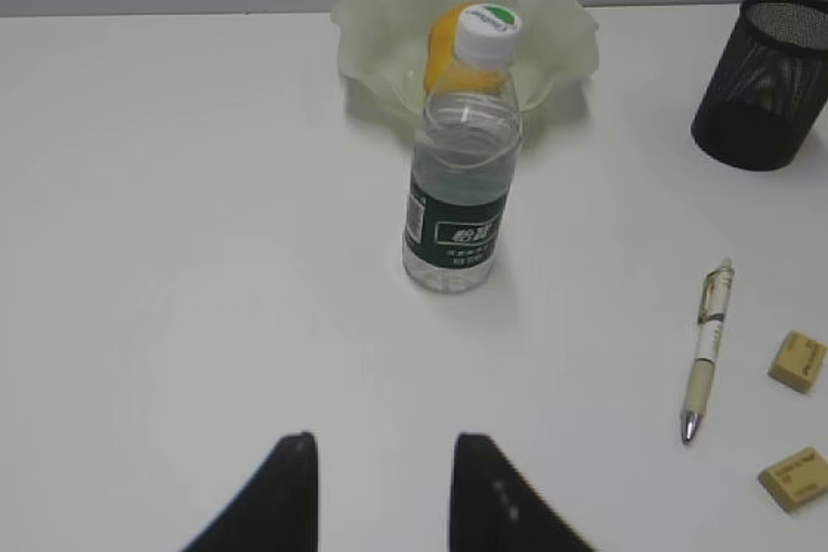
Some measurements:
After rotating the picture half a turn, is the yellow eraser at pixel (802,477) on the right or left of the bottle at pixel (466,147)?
Left
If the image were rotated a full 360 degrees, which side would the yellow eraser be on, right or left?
Right
